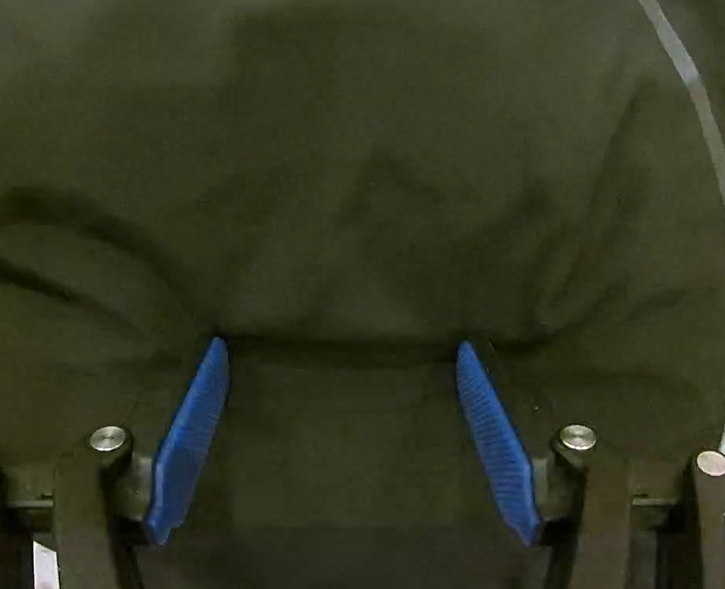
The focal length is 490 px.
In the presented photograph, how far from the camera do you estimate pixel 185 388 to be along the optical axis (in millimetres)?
94

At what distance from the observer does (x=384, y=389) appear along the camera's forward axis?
13.2 centimetres

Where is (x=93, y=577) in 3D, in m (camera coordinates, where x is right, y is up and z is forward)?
(-0.034, -0.039, 0.048)

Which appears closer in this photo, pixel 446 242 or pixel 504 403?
pixel 504 403

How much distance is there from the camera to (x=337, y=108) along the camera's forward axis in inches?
4.91

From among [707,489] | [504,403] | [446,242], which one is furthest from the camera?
[446,242]

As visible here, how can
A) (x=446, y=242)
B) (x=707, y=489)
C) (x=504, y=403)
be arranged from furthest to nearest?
(x=446, y=242) > (x=504, y=403) > (x=707, y=489)

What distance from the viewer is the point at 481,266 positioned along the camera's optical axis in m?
0.130

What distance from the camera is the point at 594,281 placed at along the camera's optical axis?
0.436 ft

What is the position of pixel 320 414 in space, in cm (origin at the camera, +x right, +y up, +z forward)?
(-1.1, -3.3, 13.0)

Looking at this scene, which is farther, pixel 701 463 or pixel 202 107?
pixel 202 107

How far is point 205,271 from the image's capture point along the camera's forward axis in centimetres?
12.4

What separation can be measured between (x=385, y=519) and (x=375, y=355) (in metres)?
0.049

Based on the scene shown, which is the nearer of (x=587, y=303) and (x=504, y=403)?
(x=504, y=403)

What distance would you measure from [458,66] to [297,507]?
13.5cm

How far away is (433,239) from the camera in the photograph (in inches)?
5.04

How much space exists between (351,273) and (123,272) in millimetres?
63

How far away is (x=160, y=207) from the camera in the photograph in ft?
0.397

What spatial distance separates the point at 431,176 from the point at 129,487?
0.339 feet

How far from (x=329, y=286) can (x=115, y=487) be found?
0.245 feet

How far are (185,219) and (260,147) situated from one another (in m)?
0.028

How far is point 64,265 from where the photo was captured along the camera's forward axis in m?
0.120

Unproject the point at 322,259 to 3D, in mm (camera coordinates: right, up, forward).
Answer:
(-11, 9, 125)
